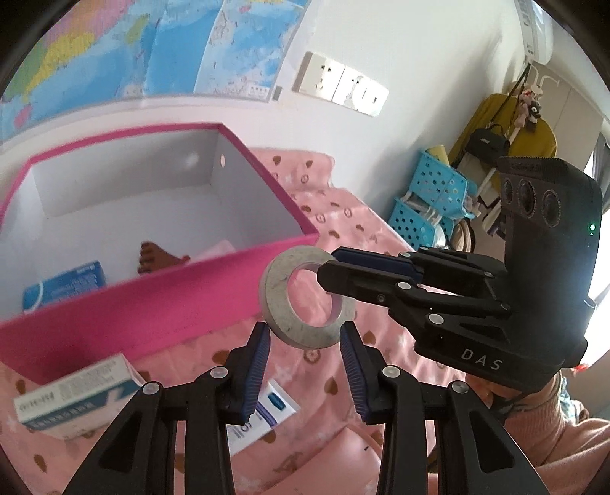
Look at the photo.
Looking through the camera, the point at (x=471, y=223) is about 43 inches away.
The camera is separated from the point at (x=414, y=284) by 4 inches.
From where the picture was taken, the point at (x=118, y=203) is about 10 inches away.
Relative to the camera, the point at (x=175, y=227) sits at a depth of 10 inches.
